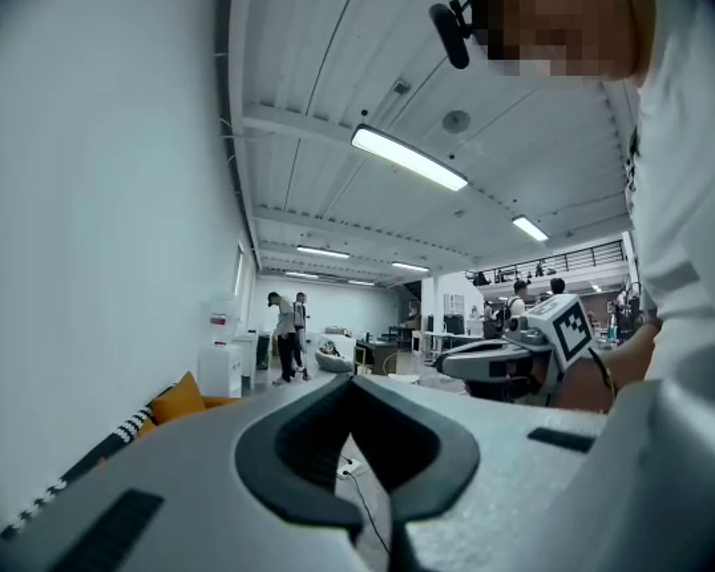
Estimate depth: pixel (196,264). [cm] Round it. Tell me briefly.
Pixel (196,264) sits 157 centimeters from the camera.
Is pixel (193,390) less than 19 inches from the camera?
Nope
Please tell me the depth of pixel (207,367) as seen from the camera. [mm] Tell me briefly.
From the lens, pixel (207,367) is about 1679 millimeters away.
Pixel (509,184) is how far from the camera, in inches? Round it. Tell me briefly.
The camera sees pixel (509,184) at a depth of 90 inches.
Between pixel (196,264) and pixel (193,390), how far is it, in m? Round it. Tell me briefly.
As the crow flies, pixel (193,390) to pixel (196,264) is 1.14 meters.
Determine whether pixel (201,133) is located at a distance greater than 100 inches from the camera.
Nope
